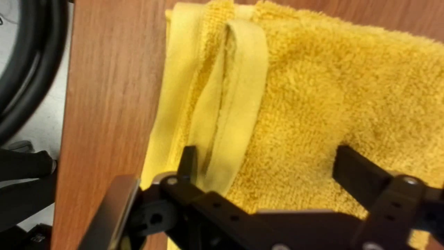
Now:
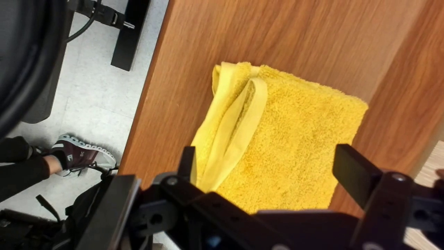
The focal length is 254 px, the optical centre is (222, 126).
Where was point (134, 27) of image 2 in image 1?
hidden
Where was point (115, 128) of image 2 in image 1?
hidden
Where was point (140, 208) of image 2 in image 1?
on the gripper
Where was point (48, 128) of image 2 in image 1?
hidden
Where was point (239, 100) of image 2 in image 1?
[215, 74]
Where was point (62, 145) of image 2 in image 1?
hidden
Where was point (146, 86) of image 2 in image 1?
[67, 68]
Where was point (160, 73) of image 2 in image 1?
[85, 41]
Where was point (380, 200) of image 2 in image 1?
on the gripper
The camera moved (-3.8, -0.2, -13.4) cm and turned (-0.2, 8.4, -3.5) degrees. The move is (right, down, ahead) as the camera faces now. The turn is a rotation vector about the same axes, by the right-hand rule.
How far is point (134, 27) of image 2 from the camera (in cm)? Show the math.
Match in image 1: hidden, so can't triangulate
Estimated depth ~ 91.6 cm
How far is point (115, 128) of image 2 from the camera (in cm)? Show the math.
Match in image 1: hidden, so can't triangulate
Estimated depth ~ 105.1 cm
